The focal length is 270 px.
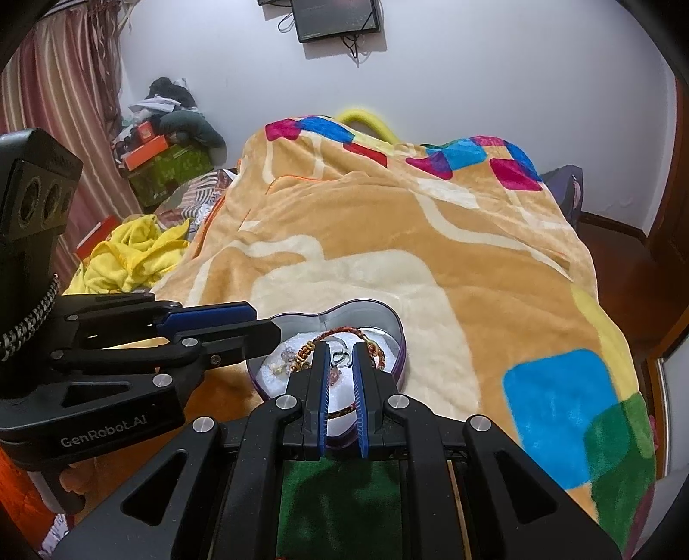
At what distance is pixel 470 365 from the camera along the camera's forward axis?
0.16 metres

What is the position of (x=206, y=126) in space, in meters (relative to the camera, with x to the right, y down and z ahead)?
(-0.821, -1.004, 1.316)

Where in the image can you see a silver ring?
(340,357)

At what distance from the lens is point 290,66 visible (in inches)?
40.99

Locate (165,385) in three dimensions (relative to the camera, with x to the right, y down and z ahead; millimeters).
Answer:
(-53, 31, 66)

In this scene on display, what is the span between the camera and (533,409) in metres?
0.12

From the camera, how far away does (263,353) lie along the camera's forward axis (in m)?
0.12

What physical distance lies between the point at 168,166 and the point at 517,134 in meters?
1.95

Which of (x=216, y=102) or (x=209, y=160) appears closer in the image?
(x=216, y=102)

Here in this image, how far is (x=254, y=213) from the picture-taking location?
45.7 cm

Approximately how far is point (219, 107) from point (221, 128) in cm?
15.7

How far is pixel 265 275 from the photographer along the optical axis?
10.03 inches

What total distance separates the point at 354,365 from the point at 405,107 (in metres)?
1.39

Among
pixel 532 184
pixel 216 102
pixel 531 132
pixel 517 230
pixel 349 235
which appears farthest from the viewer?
pixel 216 102

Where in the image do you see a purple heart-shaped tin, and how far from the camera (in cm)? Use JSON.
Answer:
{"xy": [345, 312], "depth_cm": 18.1}

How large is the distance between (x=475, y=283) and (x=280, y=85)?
149.9 centimetres

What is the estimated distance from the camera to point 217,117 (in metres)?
1.35

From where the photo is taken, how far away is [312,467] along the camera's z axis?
0.412 feet

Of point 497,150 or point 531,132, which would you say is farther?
point 531,132
